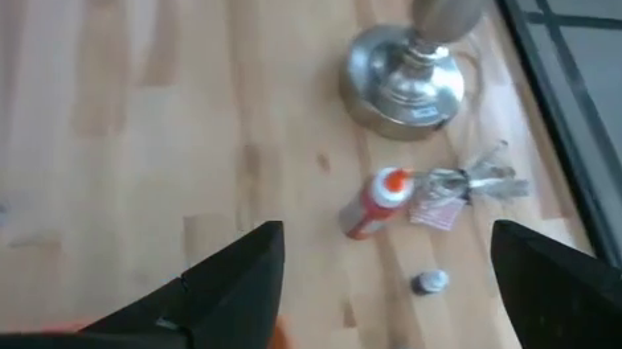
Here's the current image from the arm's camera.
[INFO] the orange-filled bottle distance (gripper tips) (cm): 20.7
